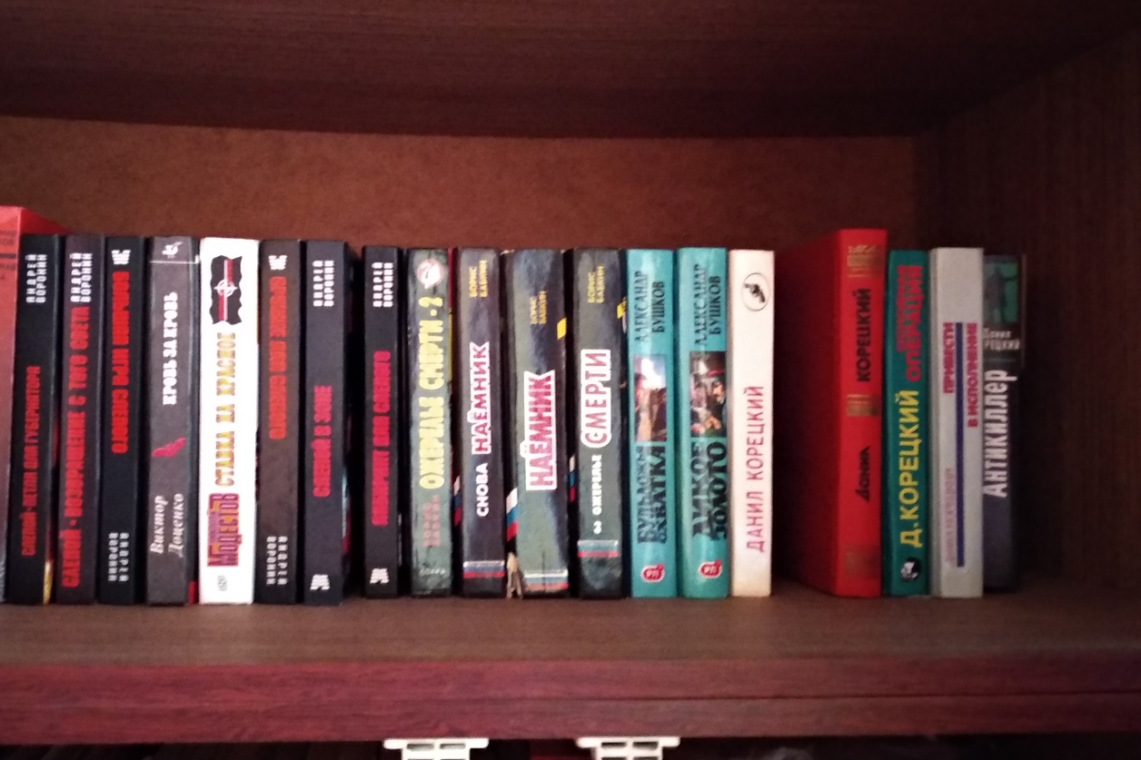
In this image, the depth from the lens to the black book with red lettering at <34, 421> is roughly 60.1 centimeters.
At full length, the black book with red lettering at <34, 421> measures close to 20.1 centimeters.
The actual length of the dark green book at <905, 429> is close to 19.3 centimeters.
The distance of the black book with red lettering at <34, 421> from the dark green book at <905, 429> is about 48.3 centimeters.
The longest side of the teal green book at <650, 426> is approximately 19.5 centimeters.
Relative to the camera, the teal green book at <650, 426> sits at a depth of 62.1 centimeters.
